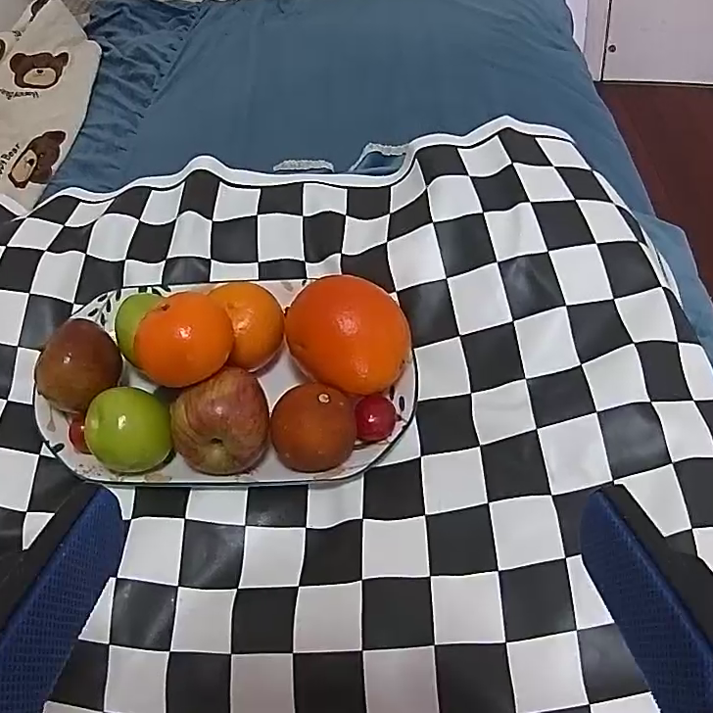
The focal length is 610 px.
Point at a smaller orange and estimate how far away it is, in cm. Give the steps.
Pixel: (253, 321)
Edges: (237, 283), (266, 364)
Size in pixels = sqrt((266 - 237)^2 + (364 - 283)^2) = 86 px
Real size ≈ 6.0 cm
Distance from the camera = focal length * real size / size in pixels = 610 * 6.0 / 86 = 42.6 cm
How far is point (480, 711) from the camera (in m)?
0.258
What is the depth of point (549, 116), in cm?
105.0
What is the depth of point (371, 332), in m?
0.382
